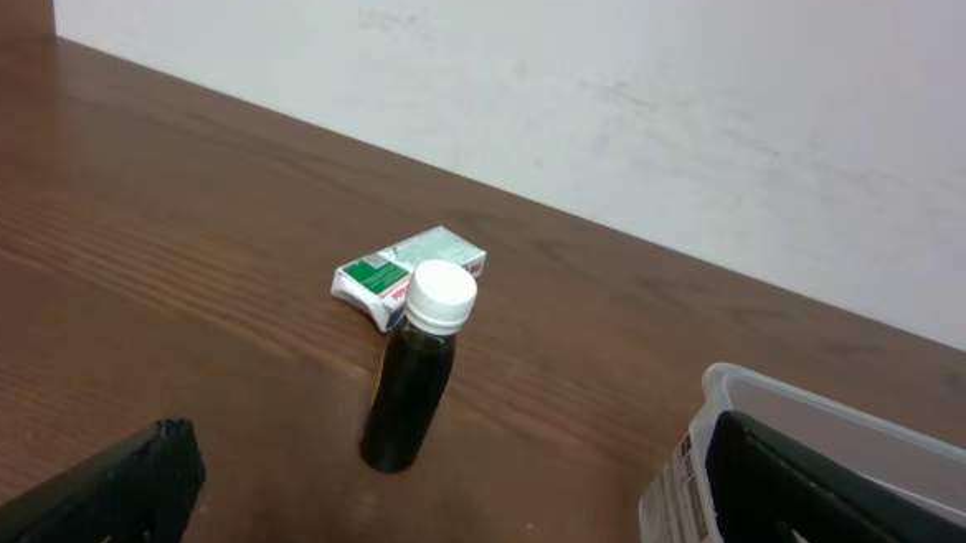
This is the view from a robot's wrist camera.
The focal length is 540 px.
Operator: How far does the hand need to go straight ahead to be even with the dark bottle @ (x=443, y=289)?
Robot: 13.1 cm
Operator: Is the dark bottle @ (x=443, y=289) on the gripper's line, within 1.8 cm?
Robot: no
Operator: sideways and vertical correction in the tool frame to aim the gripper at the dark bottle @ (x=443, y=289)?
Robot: right 0.1 cm, down 4.4 cm
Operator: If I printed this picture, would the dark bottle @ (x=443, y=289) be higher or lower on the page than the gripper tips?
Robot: higher
